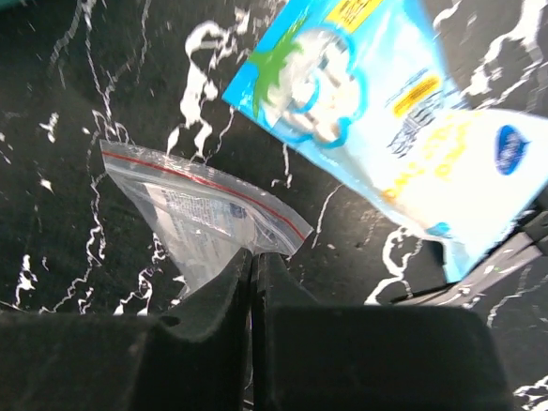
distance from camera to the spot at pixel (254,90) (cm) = 18.2
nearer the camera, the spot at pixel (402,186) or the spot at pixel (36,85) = spot at pixel (402,186)
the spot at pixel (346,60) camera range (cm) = 15.9
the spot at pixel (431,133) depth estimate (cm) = 16.4
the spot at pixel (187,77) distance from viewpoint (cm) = 18.8
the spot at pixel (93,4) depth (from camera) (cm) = 18.0
